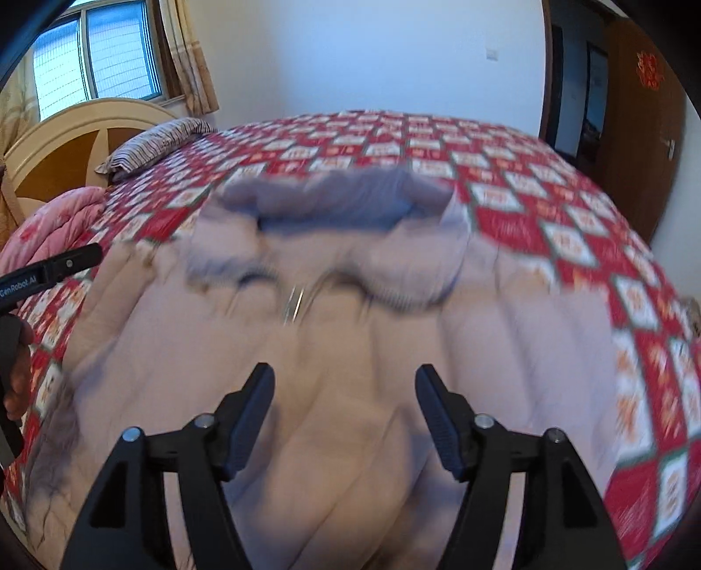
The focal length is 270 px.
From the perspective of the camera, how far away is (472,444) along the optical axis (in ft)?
0.217

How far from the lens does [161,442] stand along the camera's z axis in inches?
2.45

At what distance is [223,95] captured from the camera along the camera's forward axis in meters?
1.277

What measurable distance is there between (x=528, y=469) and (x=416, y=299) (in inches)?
5.59

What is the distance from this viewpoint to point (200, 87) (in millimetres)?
1019

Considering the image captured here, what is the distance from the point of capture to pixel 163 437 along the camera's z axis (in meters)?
0.064

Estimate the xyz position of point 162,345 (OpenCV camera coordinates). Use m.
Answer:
(-0.146, 0.038, 0.182)

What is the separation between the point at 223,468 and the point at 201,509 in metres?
0.018

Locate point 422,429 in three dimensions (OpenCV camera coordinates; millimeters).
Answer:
(42, 69, 124)

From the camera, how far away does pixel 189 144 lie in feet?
3.010

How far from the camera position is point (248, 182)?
24.7 cm

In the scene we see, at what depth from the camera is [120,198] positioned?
0.566m

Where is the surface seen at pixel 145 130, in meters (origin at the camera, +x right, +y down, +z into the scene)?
(-0.961, -0.822, 0.850)

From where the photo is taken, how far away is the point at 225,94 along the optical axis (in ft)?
4.161
